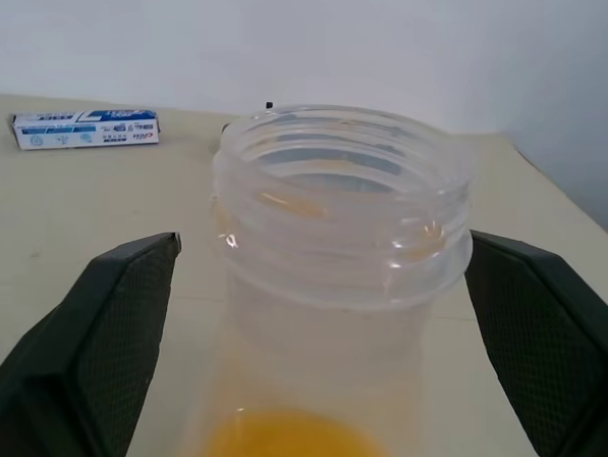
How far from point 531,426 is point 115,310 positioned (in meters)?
0.076

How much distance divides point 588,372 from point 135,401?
0.075 metres

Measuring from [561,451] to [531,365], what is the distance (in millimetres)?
13

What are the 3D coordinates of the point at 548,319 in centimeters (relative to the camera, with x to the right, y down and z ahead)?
(4.1, 1.5, 6.8)

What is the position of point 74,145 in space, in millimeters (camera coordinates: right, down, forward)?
(-273, -99, 472)

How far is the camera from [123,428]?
0.068 metres

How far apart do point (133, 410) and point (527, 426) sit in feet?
0.235

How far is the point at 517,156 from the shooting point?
0.620m

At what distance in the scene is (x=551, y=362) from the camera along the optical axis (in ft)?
0.221

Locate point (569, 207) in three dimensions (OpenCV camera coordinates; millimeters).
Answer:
(307, -24, 463)

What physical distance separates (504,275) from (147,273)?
72mm

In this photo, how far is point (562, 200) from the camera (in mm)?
481

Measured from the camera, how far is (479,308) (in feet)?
0.299

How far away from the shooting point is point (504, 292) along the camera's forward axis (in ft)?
0.264

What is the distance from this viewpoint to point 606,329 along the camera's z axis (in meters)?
0.061

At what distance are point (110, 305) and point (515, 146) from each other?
75.1 cm

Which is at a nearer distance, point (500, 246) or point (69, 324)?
point (69, 324)

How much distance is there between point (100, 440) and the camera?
0.062 meters

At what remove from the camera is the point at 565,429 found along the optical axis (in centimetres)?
6.5
